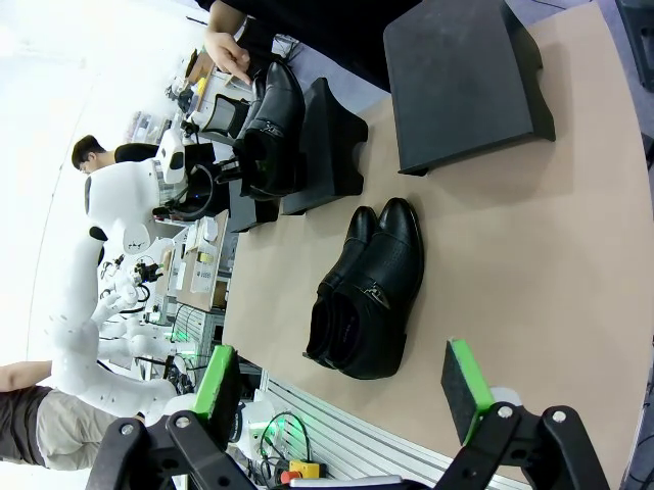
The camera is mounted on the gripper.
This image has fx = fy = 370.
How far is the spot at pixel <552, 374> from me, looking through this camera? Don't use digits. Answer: thirty-two centimetres
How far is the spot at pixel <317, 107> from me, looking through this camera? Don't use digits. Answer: sixty-nine centimetres
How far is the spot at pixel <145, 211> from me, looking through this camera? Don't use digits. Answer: fifty-six centimetres
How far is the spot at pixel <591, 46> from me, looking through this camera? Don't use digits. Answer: thirty-two centimetres
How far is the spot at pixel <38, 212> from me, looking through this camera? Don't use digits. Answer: three hundred eighty-two centimetres
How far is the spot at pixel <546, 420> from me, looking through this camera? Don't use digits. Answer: eight centimetres
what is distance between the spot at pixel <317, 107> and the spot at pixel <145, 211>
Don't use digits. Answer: thirty-eight centimetres
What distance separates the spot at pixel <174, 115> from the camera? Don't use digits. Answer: five hundred forty-three centimetres
